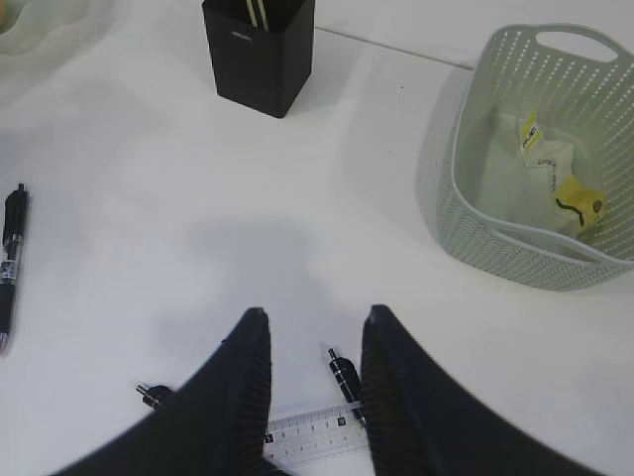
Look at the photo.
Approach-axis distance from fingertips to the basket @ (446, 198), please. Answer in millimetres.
233 millimetres

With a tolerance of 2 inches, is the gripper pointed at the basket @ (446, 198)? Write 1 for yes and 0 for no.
0

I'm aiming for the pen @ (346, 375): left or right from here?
Right

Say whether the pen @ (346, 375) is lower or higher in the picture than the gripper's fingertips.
Lower

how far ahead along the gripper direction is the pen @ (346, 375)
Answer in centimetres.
17.0 centimetres

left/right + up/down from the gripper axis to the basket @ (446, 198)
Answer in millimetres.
Right by 103 millimetres; down by 63 millimetres

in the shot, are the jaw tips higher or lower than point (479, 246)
Lower

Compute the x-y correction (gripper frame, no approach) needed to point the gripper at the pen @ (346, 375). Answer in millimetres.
Right by 26 millimetres; down by 172 millimetres

